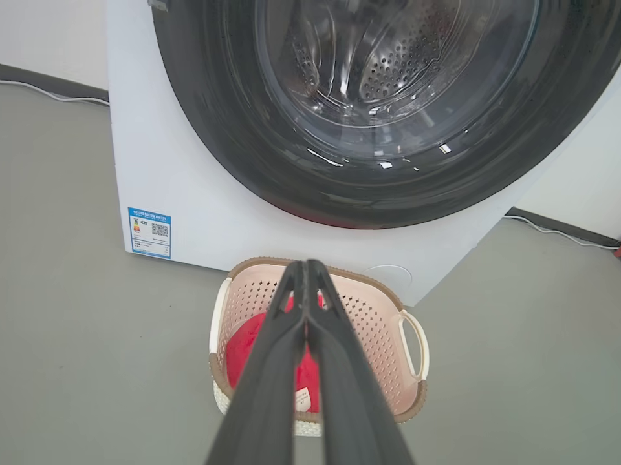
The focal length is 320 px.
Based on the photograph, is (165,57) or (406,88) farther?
(406,88)

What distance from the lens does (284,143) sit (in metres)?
0.409

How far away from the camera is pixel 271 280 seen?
526 mm

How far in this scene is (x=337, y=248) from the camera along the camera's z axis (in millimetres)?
569

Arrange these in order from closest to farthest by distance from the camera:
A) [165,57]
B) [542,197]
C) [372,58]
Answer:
[165,57] → [372,58] → [542,197]

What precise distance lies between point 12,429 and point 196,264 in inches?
13.26

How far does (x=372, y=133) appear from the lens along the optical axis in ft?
1.439

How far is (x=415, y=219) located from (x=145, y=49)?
411 millimetres

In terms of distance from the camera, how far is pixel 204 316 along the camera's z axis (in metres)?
0.563

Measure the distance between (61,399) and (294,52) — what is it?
0.554 m

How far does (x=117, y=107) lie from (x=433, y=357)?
0.699 meters

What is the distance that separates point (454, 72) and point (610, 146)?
40.80 inches

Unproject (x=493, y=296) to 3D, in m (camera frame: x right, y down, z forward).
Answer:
(0.487, 0.172, 0.840)

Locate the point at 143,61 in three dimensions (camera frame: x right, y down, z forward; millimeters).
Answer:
(-194, -199, 350)

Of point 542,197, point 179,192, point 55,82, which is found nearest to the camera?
point 179,192

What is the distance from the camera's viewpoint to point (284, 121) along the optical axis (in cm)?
40.1

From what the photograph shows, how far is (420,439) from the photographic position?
519 mm

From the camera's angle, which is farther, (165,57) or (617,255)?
(617,255)

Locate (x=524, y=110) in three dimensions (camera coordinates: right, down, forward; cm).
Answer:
(25.2, -14.5, 36.2)

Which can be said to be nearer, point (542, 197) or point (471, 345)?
point (471, 345)

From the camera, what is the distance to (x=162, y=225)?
1.767 feet

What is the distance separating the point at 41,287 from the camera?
514 mm
